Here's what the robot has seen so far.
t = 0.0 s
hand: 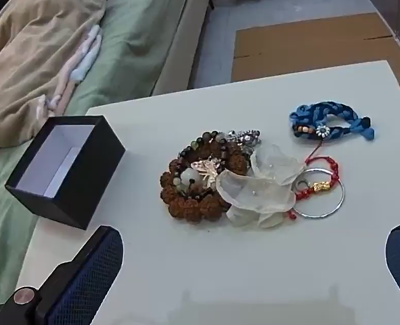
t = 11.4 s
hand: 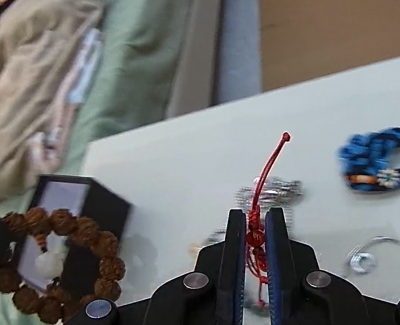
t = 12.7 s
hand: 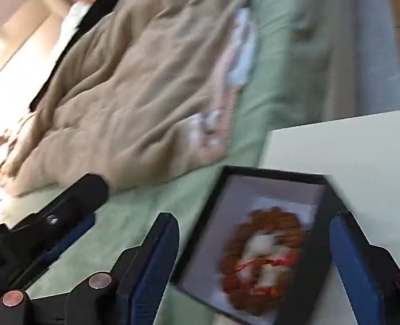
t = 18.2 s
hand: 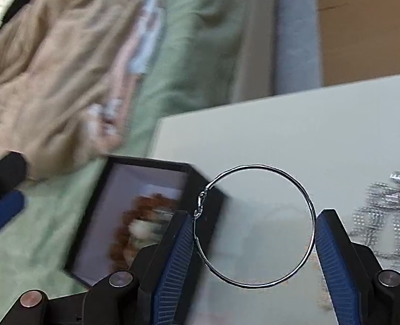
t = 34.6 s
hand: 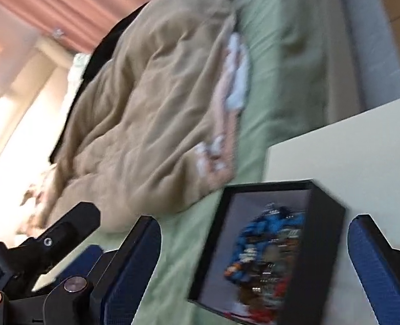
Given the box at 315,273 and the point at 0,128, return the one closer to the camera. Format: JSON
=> {"estimate": "box at 315,273"}
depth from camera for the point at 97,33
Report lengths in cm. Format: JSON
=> {"estimate_cm": 209.5}
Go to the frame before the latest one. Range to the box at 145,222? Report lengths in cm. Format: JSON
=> {"estimate_cm": 27.5}
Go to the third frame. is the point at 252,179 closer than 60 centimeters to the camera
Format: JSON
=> {"estimate": true}
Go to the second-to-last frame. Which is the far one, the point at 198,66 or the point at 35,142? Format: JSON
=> {"estimate": "point at 198,66"}
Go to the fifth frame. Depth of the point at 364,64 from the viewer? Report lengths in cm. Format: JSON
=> {"estimate_cm": 90.9}
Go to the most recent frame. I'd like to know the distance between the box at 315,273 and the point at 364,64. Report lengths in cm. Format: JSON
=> {"estimate_cm": 93.2}
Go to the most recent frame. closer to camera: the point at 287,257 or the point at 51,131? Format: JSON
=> {"estimate": "point at 287,257"}
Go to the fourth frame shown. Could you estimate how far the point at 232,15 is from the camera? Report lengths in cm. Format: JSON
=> {"estimate_cm": 64.5}
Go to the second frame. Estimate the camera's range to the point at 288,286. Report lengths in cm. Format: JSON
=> {"estimate_cm": 7.9}
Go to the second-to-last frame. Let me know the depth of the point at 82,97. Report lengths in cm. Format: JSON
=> {"estimate_cm": 44.2}
